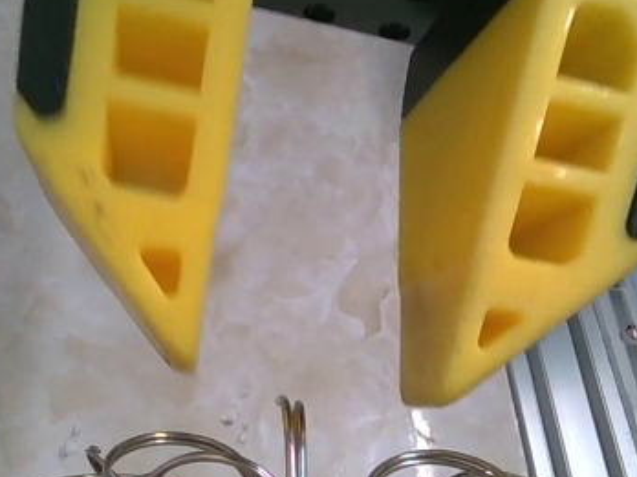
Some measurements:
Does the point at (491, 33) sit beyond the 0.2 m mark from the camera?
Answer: no
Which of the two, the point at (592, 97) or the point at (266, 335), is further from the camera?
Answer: the point at (266, 335)
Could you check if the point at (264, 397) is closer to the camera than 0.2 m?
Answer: no
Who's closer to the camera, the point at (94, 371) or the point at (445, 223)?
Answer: the point at (445, 223)
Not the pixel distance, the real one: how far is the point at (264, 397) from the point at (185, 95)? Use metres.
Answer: roughly 0.272 m
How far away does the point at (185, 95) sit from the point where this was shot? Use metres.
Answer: roughly 0.086 m
